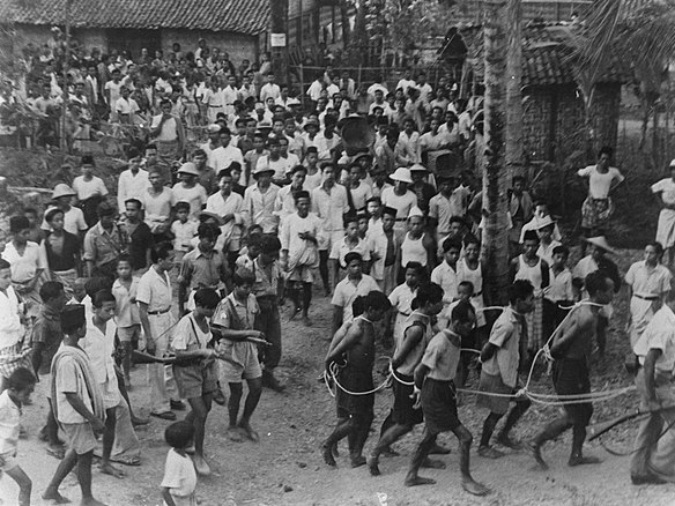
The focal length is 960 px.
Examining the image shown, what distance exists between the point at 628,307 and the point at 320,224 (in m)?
3.39

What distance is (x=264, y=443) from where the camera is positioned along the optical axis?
837cm

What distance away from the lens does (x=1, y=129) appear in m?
11.9

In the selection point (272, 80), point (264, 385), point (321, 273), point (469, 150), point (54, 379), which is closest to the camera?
point (54, 379)

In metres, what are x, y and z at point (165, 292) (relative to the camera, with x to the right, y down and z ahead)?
(-1.50, 0.35, 8.40)

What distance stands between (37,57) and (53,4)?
12.6 ft

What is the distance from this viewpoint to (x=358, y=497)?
7328 mm

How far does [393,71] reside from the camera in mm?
19062

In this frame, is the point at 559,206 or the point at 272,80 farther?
the point at 272,80

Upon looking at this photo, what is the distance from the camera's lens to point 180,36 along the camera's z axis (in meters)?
21.0

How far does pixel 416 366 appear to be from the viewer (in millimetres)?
7488

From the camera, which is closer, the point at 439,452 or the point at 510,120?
the point at 439,452

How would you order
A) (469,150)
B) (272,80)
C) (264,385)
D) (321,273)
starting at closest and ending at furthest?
(264,385), (321,273), (469,150), (272,80)

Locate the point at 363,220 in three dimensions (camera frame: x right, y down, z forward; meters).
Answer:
(0.27, -0.35, 10.12)

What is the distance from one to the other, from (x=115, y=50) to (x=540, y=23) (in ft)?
31.8

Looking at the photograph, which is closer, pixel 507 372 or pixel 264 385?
pixel 507 372

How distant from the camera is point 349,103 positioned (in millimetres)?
16516

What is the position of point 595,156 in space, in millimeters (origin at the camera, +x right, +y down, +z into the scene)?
(3486, -1302, 12961)

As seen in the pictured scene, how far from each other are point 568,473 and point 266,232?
4.77 m

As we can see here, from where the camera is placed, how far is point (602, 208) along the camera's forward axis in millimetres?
11000

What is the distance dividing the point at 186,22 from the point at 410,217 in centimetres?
1242

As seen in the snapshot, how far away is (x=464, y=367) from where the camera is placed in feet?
30.4

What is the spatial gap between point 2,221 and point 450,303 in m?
4.29
